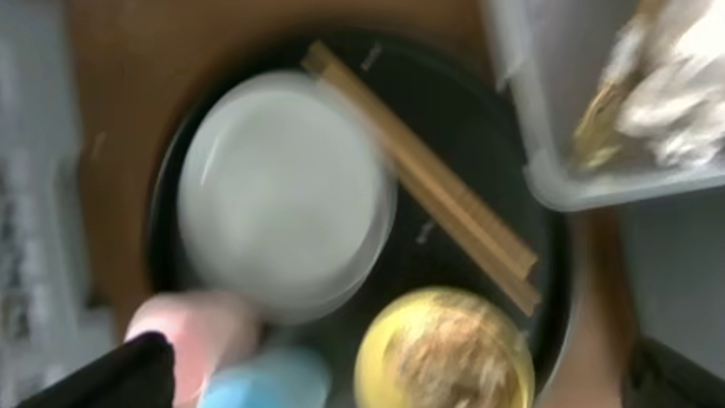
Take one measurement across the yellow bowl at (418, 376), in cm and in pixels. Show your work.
True size ≈ 12.2 cm
Edge pixels: (355, 376), (532, 376)
Size in pixels = 532 − 355 = 177 px
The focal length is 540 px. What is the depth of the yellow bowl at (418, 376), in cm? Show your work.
Distance from the camera = focal length × true size ÷ size in pixels = 540 × 12.2 ÷ 177 = 37.2 cm
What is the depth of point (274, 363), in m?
0.41
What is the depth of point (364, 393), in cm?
38.2
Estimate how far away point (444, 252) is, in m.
0.41
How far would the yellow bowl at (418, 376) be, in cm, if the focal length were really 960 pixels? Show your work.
Distance from the camera = focal length × true size ÷ size in pixels = 960 × 12.2 ÷ 177 = 66.2 cm
